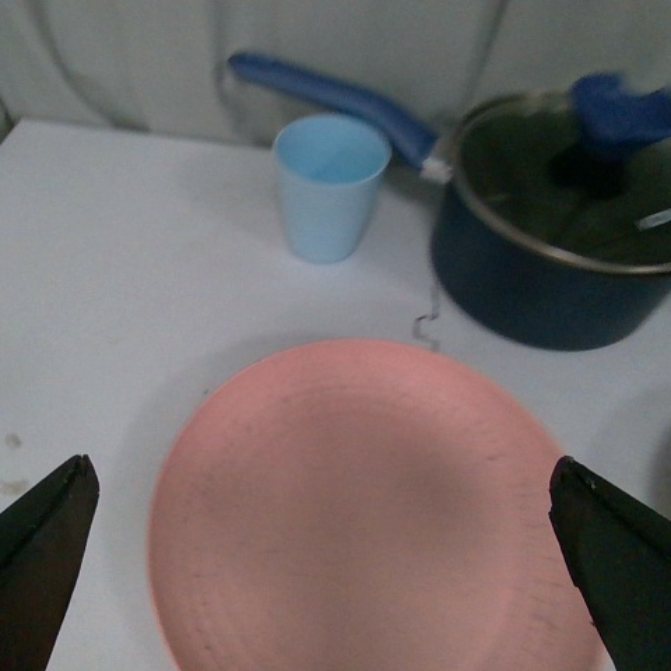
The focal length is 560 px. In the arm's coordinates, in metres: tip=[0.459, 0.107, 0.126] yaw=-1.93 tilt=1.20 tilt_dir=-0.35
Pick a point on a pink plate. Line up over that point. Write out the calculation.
Pink plate: pixel (351, 503)
Spot straight below the gripper: (271, 665)
Error right in the image ≈ 0.045 m
Error up in the image ≈ 0.078 m
Image right, in the arm's axes = (cos(yaw), sin(yaw)) = (cos(-1.93), sin(-1.93)) = (-0.352, -0.936)
Image up, in the arm's axes = (-sin(yaw), cos(yaw)) = (0.936, -0.352)
Move = error right * image right + error up * image up = 0.045 * (-0.352, -0.936) + 0.078 * (0.936, -0.352) = (0.057, -0.070) m
Goal = tip + move = (0.459, 0.107) + (0.057, -0.070) = (0.516, 0.037) m
Distance to move = sqrt(0.057^2 + (-0.070)^2) = 0.090 m
Already lined up (within 0.02 m)? 0.090 >= 0.02, so no
